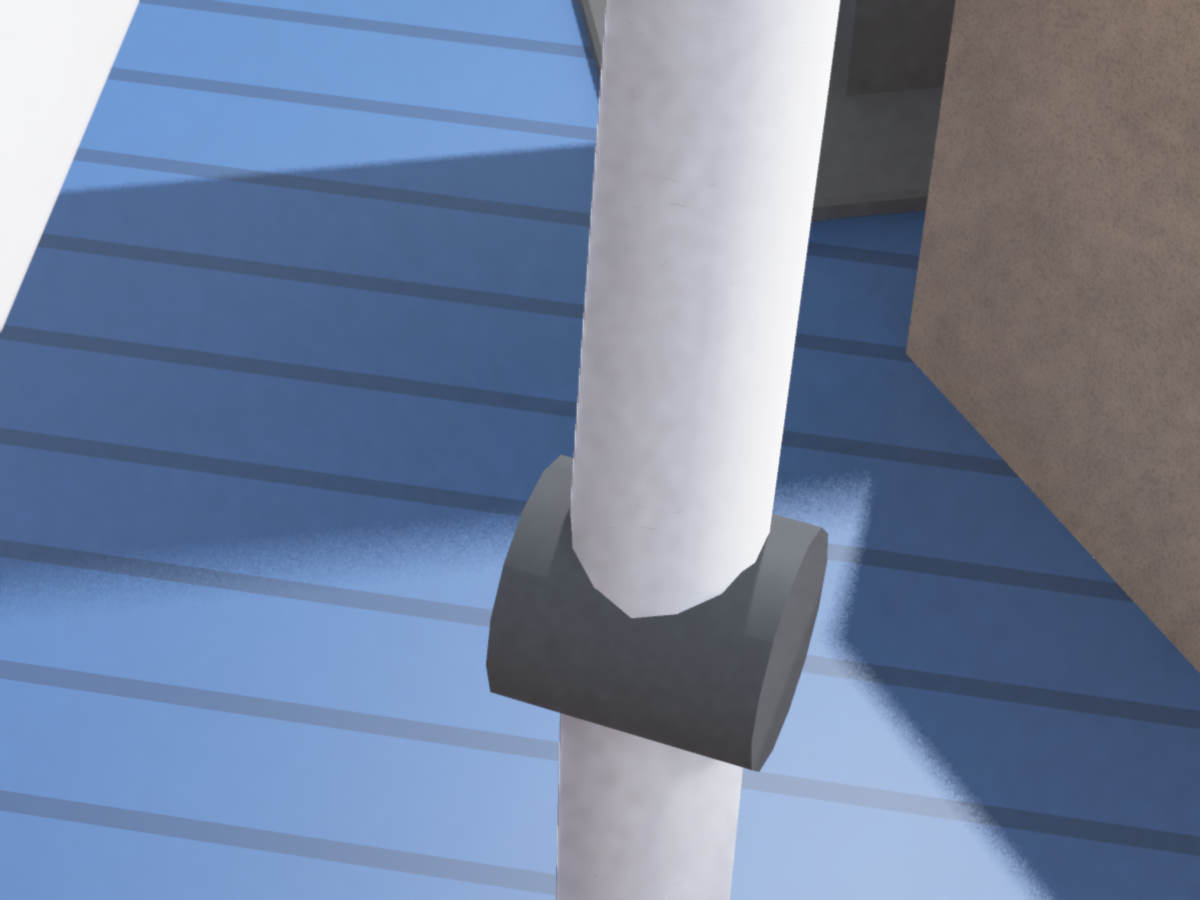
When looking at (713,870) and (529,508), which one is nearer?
(529,508)

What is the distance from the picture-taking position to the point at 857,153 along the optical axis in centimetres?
97.9

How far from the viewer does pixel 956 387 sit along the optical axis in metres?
0.903

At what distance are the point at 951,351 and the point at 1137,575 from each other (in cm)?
9.9

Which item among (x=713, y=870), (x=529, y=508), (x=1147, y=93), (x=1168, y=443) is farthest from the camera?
(x=1168, y=443)

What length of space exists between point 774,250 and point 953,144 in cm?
35.3

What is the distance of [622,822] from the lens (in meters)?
0.610

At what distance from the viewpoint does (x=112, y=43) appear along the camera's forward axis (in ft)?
0.733

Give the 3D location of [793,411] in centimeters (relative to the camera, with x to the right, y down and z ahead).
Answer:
(6.1, -1.2, 90.5)

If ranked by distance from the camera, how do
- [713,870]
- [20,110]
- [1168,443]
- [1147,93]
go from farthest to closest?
[1168,443] > [1147,93] > [713,870] > [20,110]

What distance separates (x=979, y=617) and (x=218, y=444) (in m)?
0.241

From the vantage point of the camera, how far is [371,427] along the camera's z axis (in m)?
0.895

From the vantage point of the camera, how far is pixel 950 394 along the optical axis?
2.978 ft

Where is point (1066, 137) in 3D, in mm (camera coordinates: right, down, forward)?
(130, -87, 797)

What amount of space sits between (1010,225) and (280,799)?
27.0 centimetres

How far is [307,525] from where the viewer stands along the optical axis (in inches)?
34.06

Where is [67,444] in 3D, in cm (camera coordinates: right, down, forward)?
(-16.6, -0.2, 88.7)

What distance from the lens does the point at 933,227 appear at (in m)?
0.880

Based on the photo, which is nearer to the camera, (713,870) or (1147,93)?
(713,870)

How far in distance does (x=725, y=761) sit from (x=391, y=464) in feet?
1.066

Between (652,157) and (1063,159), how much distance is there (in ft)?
1.080

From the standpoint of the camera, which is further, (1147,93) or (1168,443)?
(1168,443)

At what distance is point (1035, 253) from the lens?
2.733 ft
